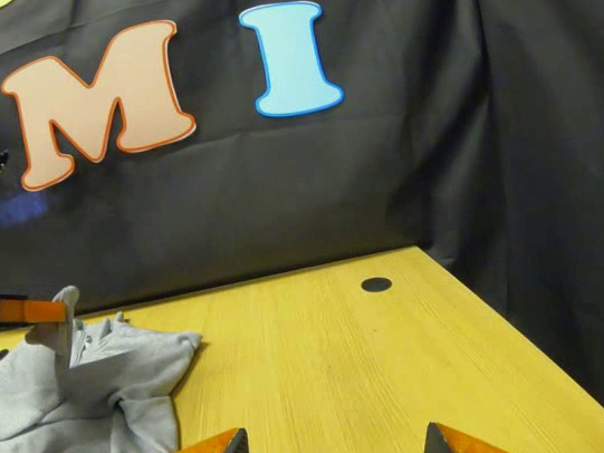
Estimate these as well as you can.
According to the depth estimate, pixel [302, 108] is 70 centimeters from the camera.
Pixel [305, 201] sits 73 centimeters from the camera.
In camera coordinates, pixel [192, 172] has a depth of 69 centimeters.
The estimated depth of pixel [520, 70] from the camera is 60 centimeters.
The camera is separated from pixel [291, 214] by 74 centimeters.
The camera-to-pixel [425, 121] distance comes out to 72 centimeters.
